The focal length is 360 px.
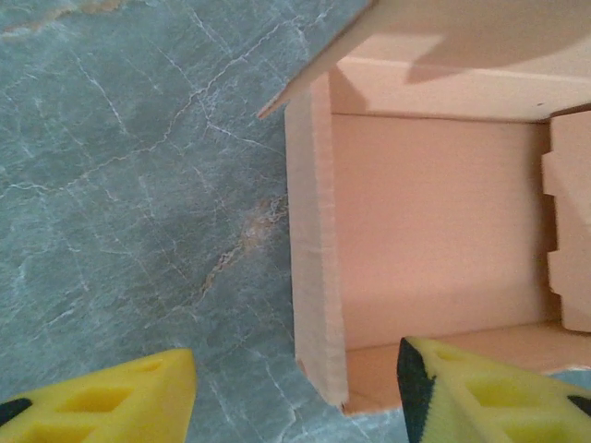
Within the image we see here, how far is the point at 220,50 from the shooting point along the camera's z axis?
14.1 centimetres

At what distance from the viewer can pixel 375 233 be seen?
153 millimetres

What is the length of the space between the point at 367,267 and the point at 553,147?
103 millimetres

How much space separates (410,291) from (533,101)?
0.320 feet

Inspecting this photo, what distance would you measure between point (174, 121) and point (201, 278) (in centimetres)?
6.0

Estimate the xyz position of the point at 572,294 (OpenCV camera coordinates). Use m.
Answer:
(0.125, 0.032, 0.159)

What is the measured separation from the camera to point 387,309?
15.4 centimetres

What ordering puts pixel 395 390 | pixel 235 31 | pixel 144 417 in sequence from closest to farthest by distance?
pixel 144 417
pixel 395 390
pixel 235 31

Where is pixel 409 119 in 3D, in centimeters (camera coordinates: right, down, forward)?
(5.2, -4.5, 16.0)

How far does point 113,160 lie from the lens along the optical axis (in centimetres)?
12.9

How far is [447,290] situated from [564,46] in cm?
10.0

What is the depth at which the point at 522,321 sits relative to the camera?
0.565 ft

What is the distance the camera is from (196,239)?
136 millimetres

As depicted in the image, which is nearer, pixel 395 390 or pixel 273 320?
pixel 395 390

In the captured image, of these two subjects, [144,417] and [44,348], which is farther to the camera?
[44,348]

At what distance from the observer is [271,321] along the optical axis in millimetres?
143

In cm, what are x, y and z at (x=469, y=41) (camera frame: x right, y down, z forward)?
(5.3, -5.4, 10.7)

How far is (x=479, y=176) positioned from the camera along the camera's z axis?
0.552 ft

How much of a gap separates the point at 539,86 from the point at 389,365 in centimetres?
12.4

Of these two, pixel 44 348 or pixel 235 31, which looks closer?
pixel 44 348

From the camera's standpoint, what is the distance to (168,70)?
13.5 cm

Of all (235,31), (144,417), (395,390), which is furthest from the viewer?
(235,31)

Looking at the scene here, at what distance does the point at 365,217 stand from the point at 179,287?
7.9 centimetres
